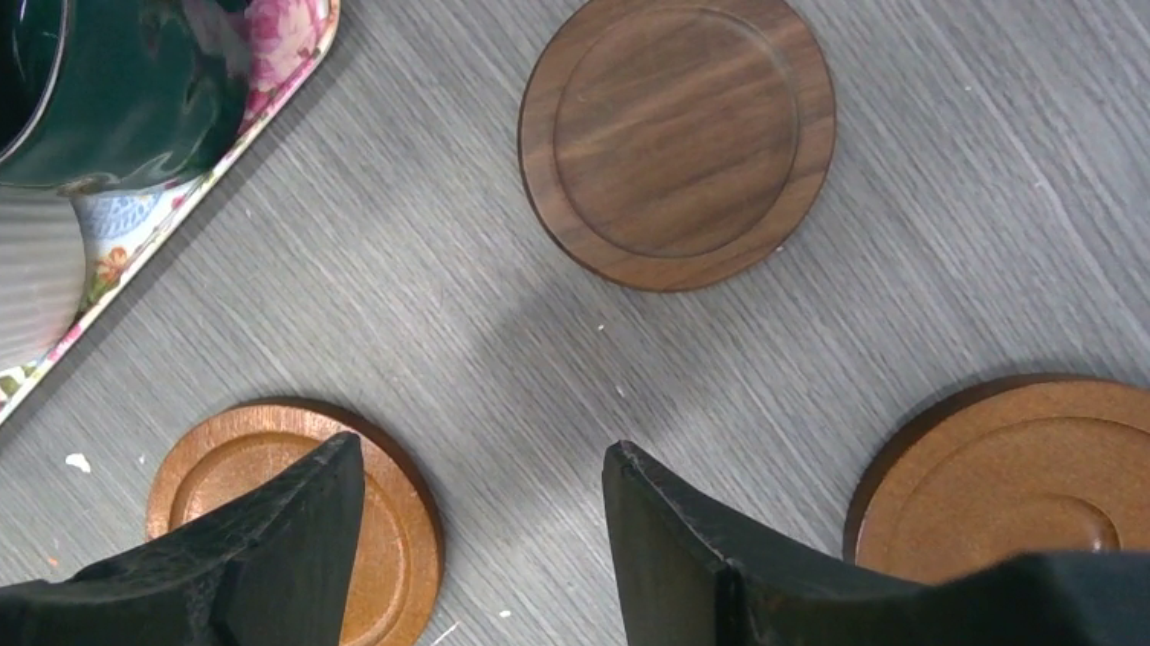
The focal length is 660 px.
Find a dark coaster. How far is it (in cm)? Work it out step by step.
Pixel: (678, 139)
Opposite edges: (518, 146), (834, 146)
Apparent span = 834 - 518 = 316 px
Real span ≈ 8.9 cm
Depth = focal length × real span / apparent span = 660 × 8.9 / 316 = 18.6 cm
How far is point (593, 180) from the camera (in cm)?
19.5
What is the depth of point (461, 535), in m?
0.231
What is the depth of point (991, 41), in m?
0.178
